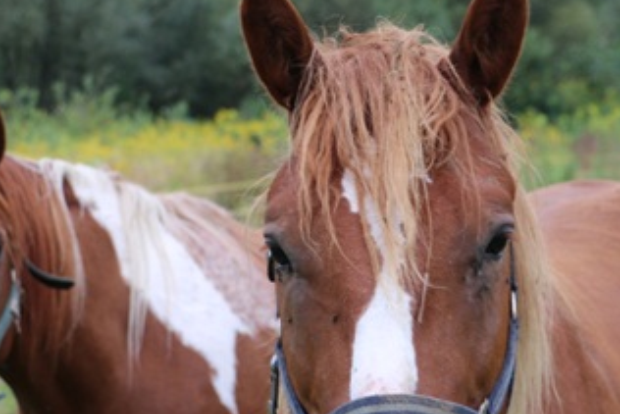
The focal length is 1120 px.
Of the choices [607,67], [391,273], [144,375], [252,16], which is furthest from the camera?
[607,67]

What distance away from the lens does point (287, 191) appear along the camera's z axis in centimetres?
160

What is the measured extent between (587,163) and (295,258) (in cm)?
1270

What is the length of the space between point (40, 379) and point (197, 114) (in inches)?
978

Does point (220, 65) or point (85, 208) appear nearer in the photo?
point (85, 208)

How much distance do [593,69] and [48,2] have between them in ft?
41.6

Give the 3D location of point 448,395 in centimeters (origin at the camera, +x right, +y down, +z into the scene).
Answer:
(18, 24, 143)

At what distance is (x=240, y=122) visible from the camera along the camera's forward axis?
610 inches

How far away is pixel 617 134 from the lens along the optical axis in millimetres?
15053

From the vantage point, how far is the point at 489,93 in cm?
172

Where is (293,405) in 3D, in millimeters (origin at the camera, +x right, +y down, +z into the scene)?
(-24, 285, 1602)

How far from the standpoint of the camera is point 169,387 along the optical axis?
10.0 feet

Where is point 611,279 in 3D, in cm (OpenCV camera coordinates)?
(70, 17, 259)

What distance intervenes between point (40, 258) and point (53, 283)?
0.11m

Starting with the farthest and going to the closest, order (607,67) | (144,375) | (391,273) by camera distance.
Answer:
(607,67) > (144,375) > (391,273)

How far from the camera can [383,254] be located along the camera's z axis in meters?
1.45

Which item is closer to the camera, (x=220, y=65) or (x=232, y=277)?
(x=232, y=277)

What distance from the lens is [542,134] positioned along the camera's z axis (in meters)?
15.2

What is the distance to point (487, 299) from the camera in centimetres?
153

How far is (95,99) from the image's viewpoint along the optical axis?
44.3 ft

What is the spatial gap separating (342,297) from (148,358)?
1.73m

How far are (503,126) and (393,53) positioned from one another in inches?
8.1
